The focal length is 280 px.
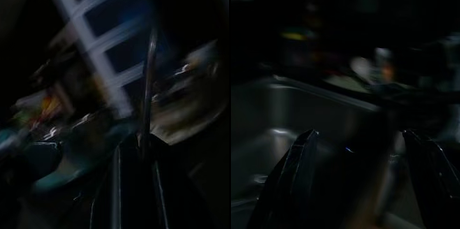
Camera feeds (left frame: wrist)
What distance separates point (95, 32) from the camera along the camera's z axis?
2.402 ft

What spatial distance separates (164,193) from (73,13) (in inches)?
29.10

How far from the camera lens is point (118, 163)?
86 millimetres

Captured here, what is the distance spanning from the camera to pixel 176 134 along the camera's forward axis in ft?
1.50

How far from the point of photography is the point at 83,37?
29.72 inches

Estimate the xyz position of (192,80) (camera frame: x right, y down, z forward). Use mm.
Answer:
(124, -54, 441)

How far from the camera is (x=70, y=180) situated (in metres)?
0.52

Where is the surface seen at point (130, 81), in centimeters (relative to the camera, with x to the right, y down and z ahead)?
(4.1, -8.9, 74.0)

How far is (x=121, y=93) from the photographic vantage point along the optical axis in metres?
0.76

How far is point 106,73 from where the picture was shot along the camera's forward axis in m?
0.76

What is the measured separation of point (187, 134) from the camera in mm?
434

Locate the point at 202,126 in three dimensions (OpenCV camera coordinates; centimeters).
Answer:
(13.6, 1.8, 43.3)

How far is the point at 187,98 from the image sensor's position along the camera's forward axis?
1.470 feet
